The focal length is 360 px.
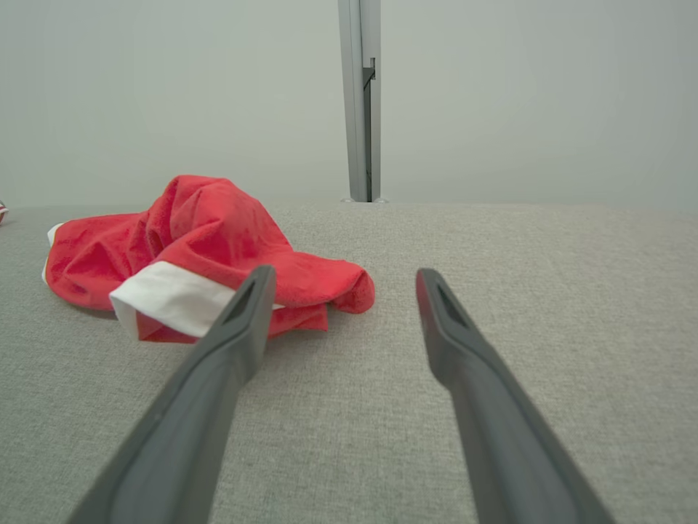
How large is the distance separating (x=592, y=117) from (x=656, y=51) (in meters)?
0.121

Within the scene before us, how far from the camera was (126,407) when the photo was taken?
199 millimetres

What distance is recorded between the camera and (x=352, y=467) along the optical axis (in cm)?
16.6

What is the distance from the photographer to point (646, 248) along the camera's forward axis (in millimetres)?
310

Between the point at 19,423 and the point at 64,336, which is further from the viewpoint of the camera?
the point at 64,336

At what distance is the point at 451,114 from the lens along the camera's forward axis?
2.043ft

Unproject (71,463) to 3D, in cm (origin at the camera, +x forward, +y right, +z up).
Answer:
(17.5, -14.1, -10.2)

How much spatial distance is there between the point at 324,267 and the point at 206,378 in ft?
0.541

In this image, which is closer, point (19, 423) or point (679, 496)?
point (679, 496)

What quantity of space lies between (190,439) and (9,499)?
0.629 ft

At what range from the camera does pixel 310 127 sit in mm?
680

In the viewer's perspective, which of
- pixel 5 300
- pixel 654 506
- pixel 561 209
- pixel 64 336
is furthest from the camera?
pixel 561 209

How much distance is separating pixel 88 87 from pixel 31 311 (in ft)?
2.162

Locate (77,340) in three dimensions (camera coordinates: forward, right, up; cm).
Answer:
(24.3, -18.9, -5.5)

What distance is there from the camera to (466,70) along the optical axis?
58.2 centimetres

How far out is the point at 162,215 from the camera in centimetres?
22.0

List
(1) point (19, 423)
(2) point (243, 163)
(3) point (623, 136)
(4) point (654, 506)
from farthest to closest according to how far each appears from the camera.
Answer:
(2) point (243, 163) > (3) point (623, 136) > (1) point (19, 423) > (4) point (654, 506)

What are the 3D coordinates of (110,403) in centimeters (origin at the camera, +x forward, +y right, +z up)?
(20.1, -13.7, -8.1)

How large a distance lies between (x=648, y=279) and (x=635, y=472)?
0.174m

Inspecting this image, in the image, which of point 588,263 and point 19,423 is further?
point 588,263

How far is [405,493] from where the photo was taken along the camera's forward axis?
0.514 ft

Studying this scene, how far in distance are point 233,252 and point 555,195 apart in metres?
0.664

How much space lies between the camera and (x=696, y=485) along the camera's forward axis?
0.150 meters
